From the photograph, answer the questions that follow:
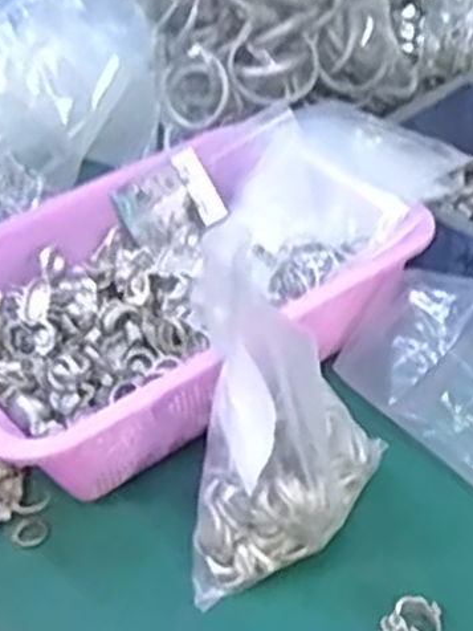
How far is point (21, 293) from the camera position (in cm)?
61.0

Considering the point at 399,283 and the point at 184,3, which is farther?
the point at 184,3

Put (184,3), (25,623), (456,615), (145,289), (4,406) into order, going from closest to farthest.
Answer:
(456,615) < (25,623) < (4,406) < (145,289) < (184,3)

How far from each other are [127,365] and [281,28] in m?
0.300

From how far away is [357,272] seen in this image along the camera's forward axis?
0.512 m

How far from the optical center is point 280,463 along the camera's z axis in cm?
40.9

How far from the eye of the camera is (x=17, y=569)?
485 millimetres

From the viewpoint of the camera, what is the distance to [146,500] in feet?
1.676

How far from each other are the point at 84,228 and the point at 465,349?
11.21 inches

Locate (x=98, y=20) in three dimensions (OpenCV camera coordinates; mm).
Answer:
(-134, -293, 927)

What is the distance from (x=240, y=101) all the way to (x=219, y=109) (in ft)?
0.060

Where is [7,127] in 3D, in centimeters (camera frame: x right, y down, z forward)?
(-19.5, -16.0, 80.1)

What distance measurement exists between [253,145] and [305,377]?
0.272 metres

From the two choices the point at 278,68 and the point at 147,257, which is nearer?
the point at 147,257

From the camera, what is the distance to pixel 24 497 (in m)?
0.521

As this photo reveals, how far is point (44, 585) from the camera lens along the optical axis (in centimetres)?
47.4

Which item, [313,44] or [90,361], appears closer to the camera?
[90,361]

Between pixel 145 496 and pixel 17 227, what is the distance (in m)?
0.215

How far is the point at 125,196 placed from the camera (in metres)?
0.640

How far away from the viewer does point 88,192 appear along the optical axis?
63.4 centimetres

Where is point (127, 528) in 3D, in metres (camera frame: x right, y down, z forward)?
(-0.062, 0.122, 0.498)

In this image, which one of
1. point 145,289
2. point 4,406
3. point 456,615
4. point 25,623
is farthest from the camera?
point 145,289

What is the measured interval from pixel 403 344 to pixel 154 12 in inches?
13.74
